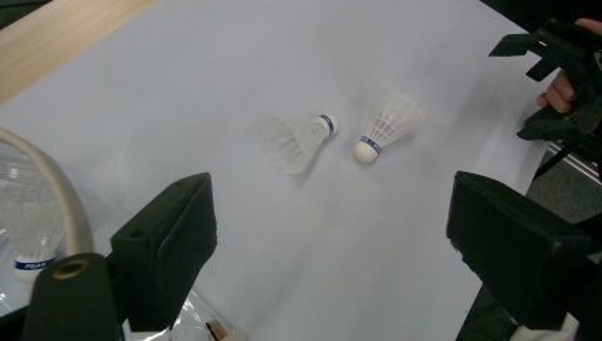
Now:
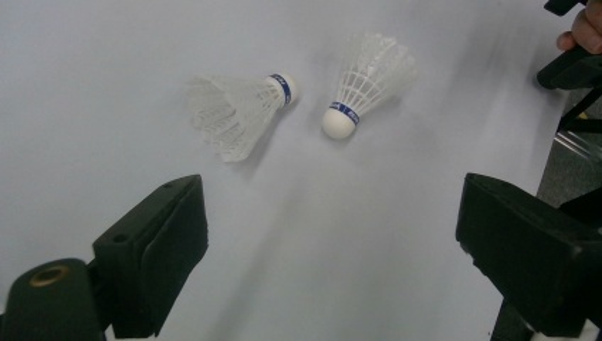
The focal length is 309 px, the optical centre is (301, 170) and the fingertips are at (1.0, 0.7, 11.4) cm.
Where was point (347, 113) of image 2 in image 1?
[372, 145]
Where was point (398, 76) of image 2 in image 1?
[410, 121]
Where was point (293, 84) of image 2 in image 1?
[335, 122]
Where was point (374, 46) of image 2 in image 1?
[394, 100]
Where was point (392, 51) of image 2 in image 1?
[407, 105]
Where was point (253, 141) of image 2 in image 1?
[306, 161]
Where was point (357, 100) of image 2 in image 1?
[380, 136]
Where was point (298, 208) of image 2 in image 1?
[334, 210]
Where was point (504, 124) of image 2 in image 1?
[495, 157]
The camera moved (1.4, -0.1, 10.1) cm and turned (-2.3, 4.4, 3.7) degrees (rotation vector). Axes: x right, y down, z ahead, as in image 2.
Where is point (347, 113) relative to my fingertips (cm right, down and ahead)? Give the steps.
In image 1: (372, 145)
Lens distortion: small
With the camera's turn undone = (372, 145) rotated by (2.3, -4.4, -3.7) degrees = (346, 129)
Parallax in y = 129 − 113 = 16 px
Pixels from centre = 129 − 170 = -41 px
Depth = (focal length × move down − pixels from centre × move ahead) ÷ parallax = (309 × (-0.1) − (-41) × 10.1) ÷ 16 = (-30.9 − (-414.1)) ÷ 16 = 383.2 ÷ 16 = 23.9 cm
Right of the camera = (x − centre x) × depth ÷ focal length = (347 − 301) × 23.9 ÷ 309 = 3.6 cm
Down from the camera = (y − centre y) × depth ÷ focal length = (113 − 170) × 23.9 ÷ 309 = -4.4 cm
Offset = (right, down, depth) − fingertips = (3.6, -4.4, 23.9) − (1.0, 0.7, 11.4) = (2.6, -5.1, 12.5) cm
Between the fingers? no
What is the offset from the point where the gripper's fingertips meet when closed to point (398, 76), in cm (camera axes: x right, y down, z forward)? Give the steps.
In image 1: (410, 121)
Lens distortion: small
With the camera's turn undone = (410, 121) rotated by (2.3, -4.4, -3.7) degrees = (381, 103)
Parallax in y = 103 − 76 = 27 px
Pixels from centre = 103 − 170 = -67 px
Depth = (focal length × move down − pixels from centre × move ahead) ÷ parallax = (309 × (-0.1) − (-67) × 10.1) ÷ 27 = (-30.9 − (-676.7)) ÷ 27 = 645.8 ÷ 27 = 23.9 cm
Right of the camera = (x − centre x) × depth ÷ focal length = (398 − 301) × 23.9 ÷ 309 = 7.5 cm
Down from the camera = (y − centre y) × depth ÷ focal length = (76 − 170) × 23.9 ÷ 309 = -7.3 cm
Offset = (right, down, depth) − fingertips = (7.5, -7.3, 23.9) − (1.0, 0.7, 11.4) = (6.5, -8.0, 12.5) cm
Between the fingers? no
